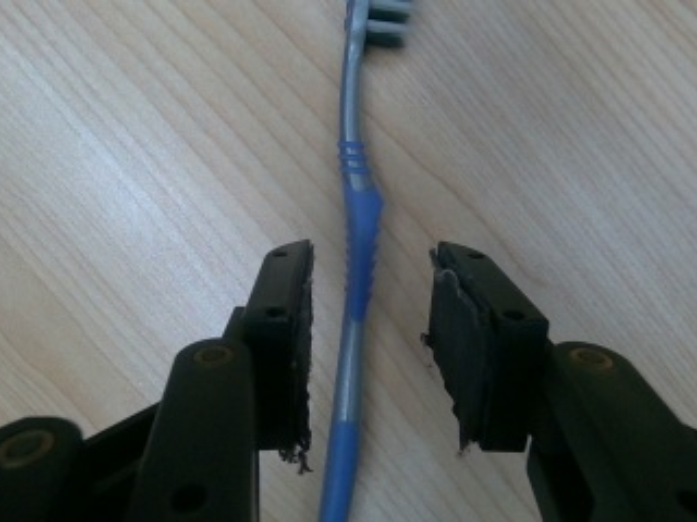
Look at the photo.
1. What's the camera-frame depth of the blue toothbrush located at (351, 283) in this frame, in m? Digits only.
0.138
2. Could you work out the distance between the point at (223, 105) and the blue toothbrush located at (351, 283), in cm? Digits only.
6.5
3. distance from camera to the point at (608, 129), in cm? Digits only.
14.1
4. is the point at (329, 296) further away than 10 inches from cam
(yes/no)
no
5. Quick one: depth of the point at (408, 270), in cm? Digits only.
14.5
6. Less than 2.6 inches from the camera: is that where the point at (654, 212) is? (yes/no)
no
